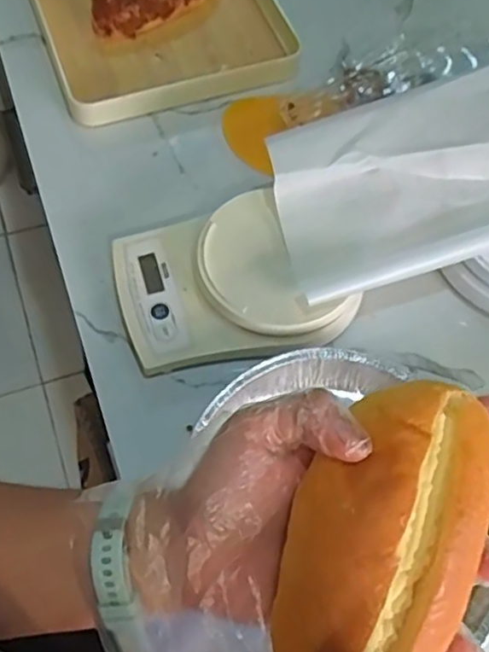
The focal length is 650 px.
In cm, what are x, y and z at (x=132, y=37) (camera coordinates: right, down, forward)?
(-10.9, -27.8, 63.7)

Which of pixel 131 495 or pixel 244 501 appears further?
pixel 131 495

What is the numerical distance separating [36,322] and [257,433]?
118.2 centimetres

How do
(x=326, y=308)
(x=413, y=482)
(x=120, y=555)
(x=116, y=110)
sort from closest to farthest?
(x=413, y=482), (x=120, y=555), (x=326, y=308), (x=116, y=110)

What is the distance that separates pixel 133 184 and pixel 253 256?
0.14 metres

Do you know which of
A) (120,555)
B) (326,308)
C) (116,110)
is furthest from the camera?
(116,110)

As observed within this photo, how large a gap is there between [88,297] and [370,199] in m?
0.23

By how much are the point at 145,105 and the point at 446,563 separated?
48.4 cm

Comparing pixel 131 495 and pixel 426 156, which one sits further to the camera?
pixel 426 156

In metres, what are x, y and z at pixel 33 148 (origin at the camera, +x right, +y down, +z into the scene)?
(-0.188, -0.157, 0.582)

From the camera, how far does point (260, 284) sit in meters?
0.49

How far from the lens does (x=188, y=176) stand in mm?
582

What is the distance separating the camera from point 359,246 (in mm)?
505

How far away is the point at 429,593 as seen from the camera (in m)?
0.24

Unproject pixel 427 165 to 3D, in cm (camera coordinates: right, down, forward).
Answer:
(13.9, -12.2, 50.4)

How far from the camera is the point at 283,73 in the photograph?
0.62m

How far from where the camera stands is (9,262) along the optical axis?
1429 millimetres

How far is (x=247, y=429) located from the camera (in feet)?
0.84

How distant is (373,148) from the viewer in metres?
0.49

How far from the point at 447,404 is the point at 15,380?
1.20 meters

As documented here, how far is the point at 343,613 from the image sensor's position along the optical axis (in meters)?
0.23

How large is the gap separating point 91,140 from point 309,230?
0.23 metres

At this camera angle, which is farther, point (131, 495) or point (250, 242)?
point (250, 242)
